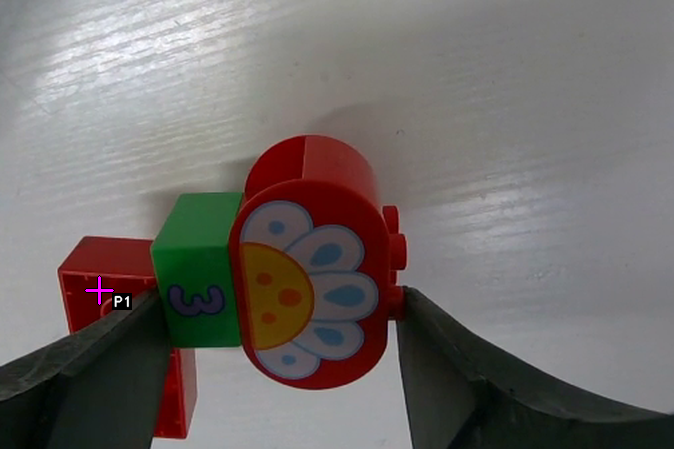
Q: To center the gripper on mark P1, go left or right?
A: Left.
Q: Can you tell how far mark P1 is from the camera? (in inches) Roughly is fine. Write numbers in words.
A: Six inches.
